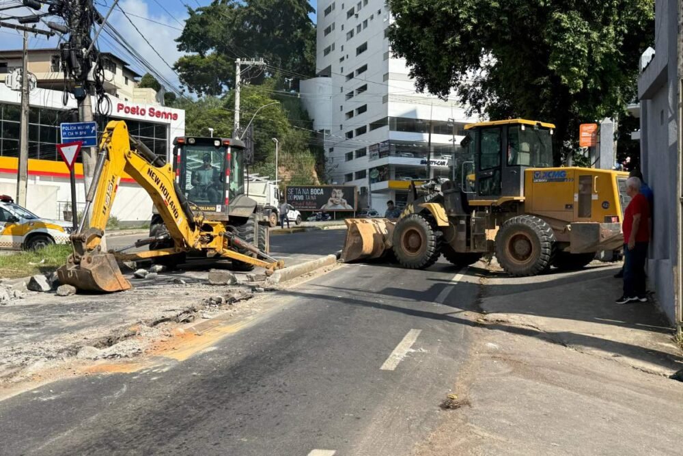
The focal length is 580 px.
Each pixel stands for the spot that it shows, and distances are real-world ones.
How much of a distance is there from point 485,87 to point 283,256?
520 inches

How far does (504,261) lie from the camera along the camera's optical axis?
1278 centimetres

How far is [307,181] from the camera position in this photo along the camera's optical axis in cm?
6931

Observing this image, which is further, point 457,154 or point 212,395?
point 457,154

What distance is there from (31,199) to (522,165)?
2980 centimetres

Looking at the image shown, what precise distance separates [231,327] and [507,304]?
449cm

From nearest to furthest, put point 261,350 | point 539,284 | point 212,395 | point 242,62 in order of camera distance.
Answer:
point 212,395 → point 261,350 → point 539,284 → point 242,62

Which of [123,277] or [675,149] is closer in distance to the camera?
[675,149]

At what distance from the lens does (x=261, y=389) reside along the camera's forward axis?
4.93 metres

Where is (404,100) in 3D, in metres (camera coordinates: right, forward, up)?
(7.00, 64.44, 14.07)

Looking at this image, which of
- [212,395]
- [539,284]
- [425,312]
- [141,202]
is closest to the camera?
[212,395]

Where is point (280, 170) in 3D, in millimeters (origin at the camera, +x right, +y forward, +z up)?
(-7231, 68812, 6787)

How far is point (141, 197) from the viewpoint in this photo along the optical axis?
39.2 m

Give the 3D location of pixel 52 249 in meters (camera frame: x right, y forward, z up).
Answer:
(-7.81, 15.75, -0.57)

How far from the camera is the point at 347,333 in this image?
7.00 metres

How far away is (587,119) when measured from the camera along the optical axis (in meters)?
19.6

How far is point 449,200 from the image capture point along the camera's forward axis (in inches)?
570

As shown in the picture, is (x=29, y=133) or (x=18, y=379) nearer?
(x=18, y=379)

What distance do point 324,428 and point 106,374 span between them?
2368mm

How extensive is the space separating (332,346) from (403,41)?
1762 centimetres

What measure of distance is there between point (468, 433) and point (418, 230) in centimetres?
1053

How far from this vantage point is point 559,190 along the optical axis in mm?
12398

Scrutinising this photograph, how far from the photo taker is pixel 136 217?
38844 mm
